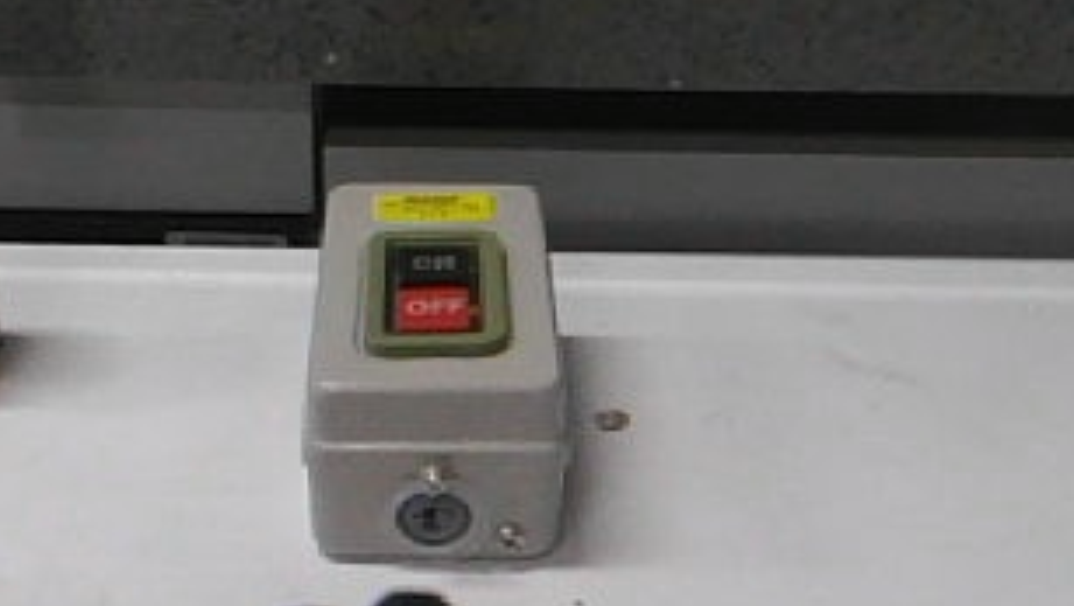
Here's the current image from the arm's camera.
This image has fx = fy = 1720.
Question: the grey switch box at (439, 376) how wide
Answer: 5.5 centimetres.

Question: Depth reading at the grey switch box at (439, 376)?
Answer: 37.4 centimetres.

